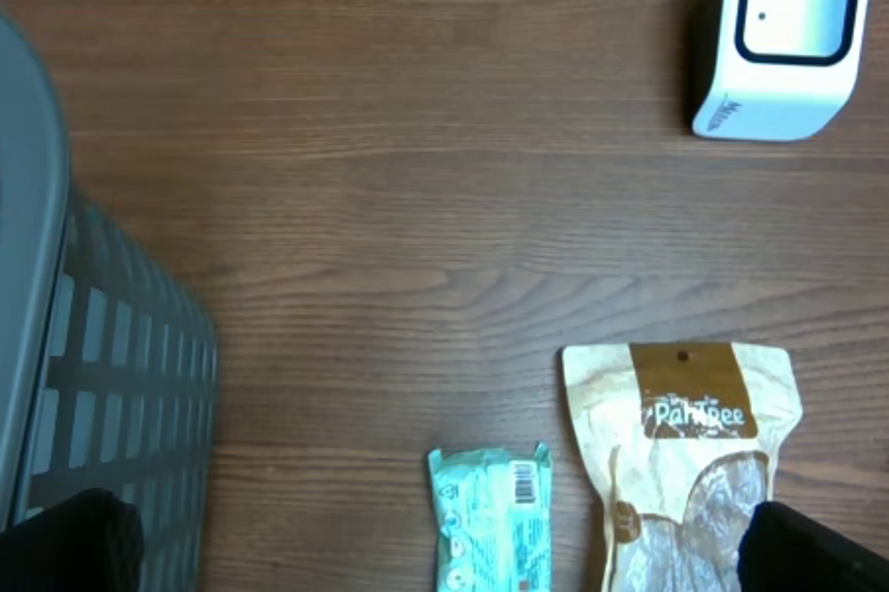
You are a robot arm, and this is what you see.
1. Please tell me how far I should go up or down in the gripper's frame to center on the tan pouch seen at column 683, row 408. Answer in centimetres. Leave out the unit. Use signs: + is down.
+15.7
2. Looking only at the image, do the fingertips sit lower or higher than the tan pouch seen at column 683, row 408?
lower
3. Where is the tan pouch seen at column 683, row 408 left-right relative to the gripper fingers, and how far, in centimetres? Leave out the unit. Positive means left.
-15.2
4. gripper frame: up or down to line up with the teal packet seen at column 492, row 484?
down
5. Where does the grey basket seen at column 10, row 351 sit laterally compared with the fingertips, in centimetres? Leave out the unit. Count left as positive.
+8.7
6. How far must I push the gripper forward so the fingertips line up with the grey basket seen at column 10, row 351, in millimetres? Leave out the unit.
42
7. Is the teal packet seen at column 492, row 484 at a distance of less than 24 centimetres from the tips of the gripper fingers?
no
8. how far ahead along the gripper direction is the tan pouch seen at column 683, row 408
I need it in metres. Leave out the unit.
0.253
